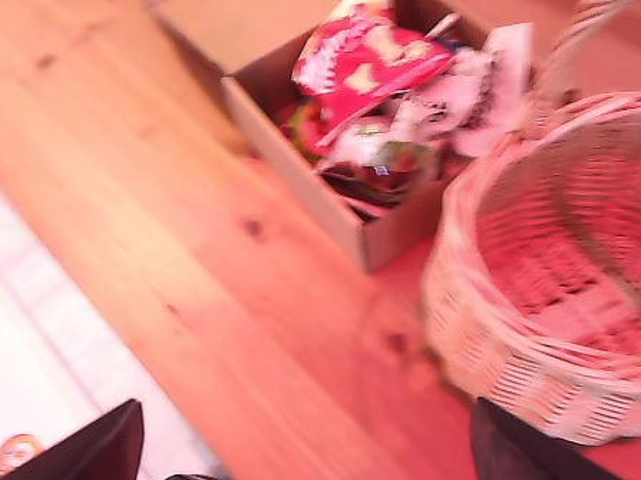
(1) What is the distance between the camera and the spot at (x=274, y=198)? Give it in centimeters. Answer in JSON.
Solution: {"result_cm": 55.7}
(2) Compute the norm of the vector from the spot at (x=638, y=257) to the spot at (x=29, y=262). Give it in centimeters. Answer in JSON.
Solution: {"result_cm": 48.2}
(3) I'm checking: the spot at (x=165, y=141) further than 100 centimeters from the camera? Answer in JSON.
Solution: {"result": false}
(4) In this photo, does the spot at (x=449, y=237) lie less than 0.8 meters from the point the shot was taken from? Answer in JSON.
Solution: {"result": true}
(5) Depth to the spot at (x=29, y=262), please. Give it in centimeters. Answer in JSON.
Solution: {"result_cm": 55.0}
